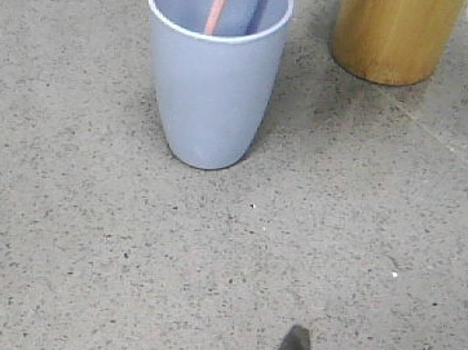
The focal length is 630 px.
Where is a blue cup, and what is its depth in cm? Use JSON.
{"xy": [215, 79], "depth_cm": 33.7}
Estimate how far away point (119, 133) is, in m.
0.426
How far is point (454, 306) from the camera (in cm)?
35.6
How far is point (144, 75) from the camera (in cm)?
46.4
